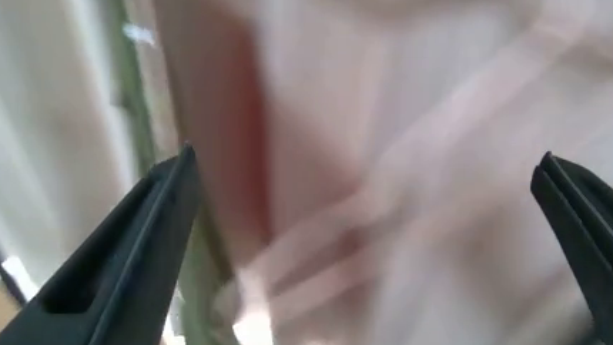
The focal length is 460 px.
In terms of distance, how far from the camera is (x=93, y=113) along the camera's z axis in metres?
0.66

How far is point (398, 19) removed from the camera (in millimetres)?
454

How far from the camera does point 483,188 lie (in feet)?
1.95

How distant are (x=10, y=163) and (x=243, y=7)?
1.802 ft

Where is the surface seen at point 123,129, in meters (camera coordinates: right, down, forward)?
(-0.254, -0.060, 0.665)

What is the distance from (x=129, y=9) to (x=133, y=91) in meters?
0.12

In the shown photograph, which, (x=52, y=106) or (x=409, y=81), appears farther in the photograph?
(x=52, y=106)

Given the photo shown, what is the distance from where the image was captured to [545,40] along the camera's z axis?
1.441ft

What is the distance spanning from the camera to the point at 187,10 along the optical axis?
502 mm

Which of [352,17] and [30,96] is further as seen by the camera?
[30,96]

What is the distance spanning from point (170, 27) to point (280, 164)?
22.3cm

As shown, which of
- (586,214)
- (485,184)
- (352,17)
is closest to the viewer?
(586,214)

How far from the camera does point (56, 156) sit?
0.76 metres

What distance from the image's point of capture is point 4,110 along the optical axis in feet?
2.31

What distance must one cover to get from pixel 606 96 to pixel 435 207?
259 millimetres

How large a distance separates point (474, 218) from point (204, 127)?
0.39m

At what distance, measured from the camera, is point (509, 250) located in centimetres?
65.9

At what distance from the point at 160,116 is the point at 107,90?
72mm

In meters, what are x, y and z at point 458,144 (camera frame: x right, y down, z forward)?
(0.186, -0.034, 0.556)

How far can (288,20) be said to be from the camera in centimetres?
48.4

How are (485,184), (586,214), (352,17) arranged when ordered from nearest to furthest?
(586,214), (352,17), (485,184)

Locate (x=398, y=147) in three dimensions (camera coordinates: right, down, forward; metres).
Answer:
(0.117, -0.031, 0.580)

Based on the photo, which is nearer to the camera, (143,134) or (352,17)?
(352,17)
